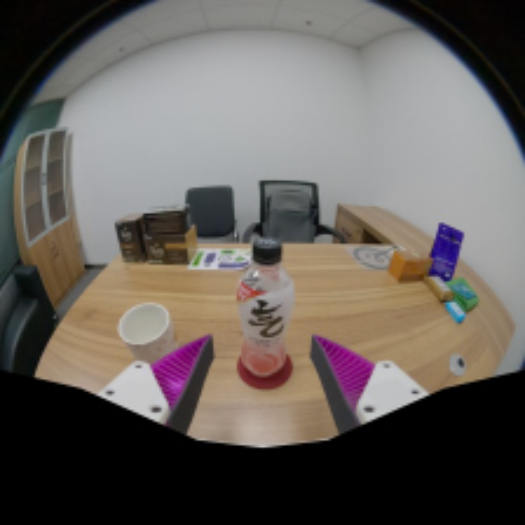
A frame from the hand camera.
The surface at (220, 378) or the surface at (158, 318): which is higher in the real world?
The surface at (158, 318).
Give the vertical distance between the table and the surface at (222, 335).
0.0 cm.
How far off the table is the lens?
29.5 cm.
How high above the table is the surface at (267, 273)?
18.6 cm.
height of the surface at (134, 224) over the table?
13.7 cm.
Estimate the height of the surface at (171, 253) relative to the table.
4.2 cm.
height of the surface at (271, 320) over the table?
13.8 cm.
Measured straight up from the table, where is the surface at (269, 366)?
4.3 cm.
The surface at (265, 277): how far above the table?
18.2 cm.
